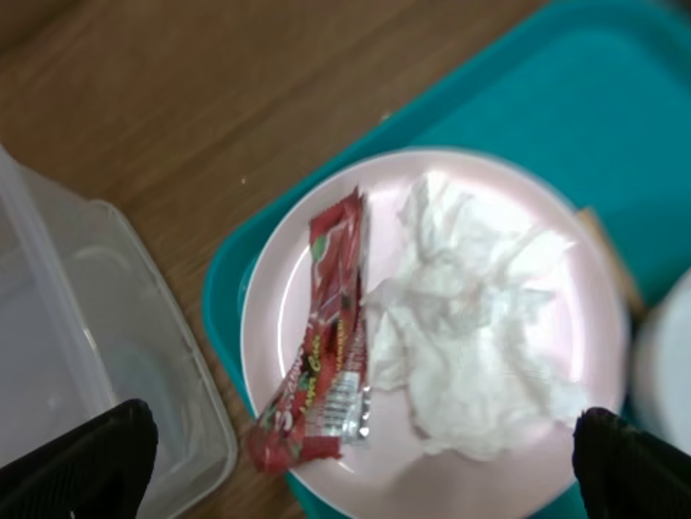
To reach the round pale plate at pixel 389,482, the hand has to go right.
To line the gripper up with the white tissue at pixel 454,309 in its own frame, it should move 4.4 centimetres to the right and 5.2 centimetres down.
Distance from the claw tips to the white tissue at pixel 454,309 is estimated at 14.5 centimetres.
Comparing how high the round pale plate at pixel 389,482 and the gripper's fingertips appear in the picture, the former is lower.
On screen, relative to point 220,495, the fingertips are higher.
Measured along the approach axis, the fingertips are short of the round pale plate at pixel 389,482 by 8.9 centimetres.
